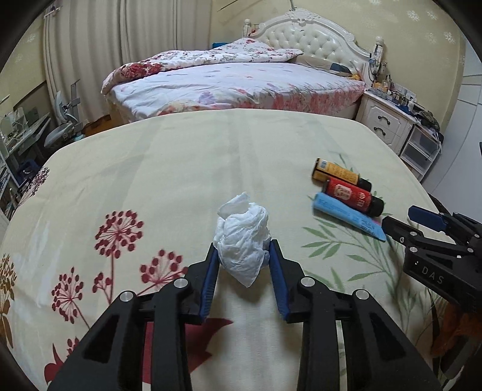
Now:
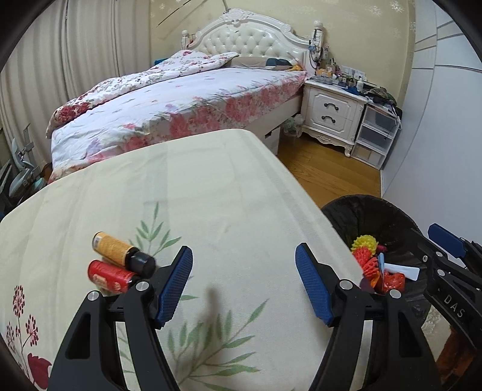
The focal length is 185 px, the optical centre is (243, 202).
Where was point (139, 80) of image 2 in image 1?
[213, 56]
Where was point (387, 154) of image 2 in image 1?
[425, 175]
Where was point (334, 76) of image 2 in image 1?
[389, 92]
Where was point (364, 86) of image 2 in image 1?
[414, 107]
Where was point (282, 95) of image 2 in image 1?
[347, 100]
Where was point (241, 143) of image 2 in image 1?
[367, 133]
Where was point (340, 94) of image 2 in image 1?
[393, 110]
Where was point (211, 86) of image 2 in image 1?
[295, 78]
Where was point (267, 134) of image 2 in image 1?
hidden
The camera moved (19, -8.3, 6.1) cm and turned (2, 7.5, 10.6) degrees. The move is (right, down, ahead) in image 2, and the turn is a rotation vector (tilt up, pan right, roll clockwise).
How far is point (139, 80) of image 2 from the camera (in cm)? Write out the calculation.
Match in image 1: (213, 56)
Lens distortion: too large to triangulate
Depth by eye ≈ 88.3 cm
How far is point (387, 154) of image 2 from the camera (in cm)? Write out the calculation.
Match in image 1: (425, 175)
Lens distortion: too large to triangulate
Depth by eye ≈ 121.1 cm
